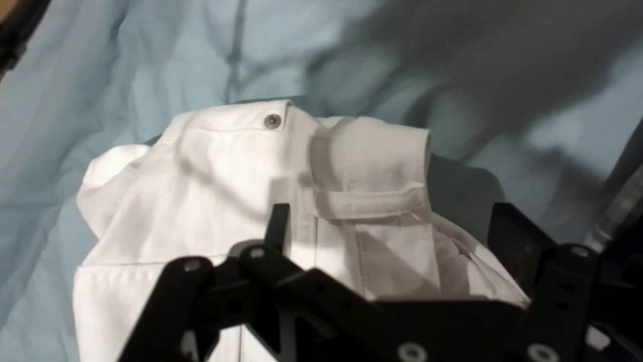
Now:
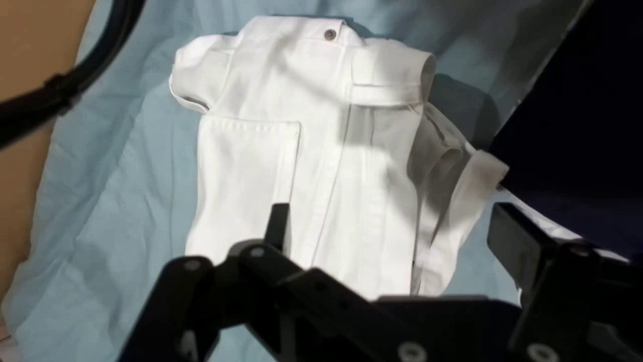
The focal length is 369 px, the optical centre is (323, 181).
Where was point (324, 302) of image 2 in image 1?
on the gripper
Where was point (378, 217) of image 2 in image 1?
out of view
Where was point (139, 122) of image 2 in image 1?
[55, 238]
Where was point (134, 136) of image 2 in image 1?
[47, 256]
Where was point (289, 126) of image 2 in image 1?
hidden
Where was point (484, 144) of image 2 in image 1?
hidden
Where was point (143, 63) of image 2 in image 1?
[61, 164]
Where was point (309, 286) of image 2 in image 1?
on the gripper
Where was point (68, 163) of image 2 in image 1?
out of view
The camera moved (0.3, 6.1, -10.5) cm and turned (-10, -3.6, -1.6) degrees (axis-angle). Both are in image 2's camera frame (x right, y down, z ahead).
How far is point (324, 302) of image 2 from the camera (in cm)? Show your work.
In image 1: it moves with the camera, so can't triangulate
Depth by eye ≈ 8.6 cm
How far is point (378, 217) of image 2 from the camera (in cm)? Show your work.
In image 1: out of view, so can't triangulate
Depth by eye ≈ 27.4 cm
